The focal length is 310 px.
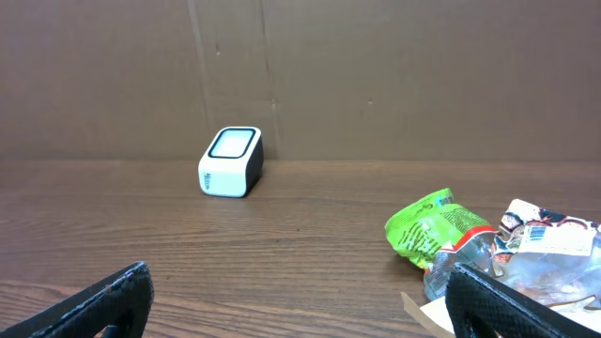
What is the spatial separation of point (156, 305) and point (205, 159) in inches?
10.25

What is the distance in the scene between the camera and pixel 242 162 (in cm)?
50.8

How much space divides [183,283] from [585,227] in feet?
1.306

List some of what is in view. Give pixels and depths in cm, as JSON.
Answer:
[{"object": "green packet", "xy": [437, 230], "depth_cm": 33.6}, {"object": "scanner", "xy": [231, 161], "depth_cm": 51.2}]

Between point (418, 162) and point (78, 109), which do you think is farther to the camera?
point (78, 109)

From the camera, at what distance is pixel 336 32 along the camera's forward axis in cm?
54.0

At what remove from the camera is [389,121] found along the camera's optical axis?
0.583m

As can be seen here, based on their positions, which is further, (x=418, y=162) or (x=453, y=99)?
(x=418, y=162)

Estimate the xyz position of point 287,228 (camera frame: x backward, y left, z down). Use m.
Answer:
(-0.433, 0.014, 0.087)

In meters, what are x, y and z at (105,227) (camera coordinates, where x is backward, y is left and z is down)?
(-0.469, 0.298, 0.093)

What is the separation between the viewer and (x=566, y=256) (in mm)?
244

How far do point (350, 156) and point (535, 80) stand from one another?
338 mm

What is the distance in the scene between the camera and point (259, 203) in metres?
0.501

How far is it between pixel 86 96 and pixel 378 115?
2.159 ft

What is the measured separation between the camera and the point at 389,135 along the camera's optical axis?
1.947 ft

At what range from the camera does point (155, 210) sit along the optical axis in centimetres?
50.5

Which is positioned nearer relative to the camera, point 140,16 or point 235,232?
point 235,232

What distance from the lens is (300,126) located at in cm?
62.3
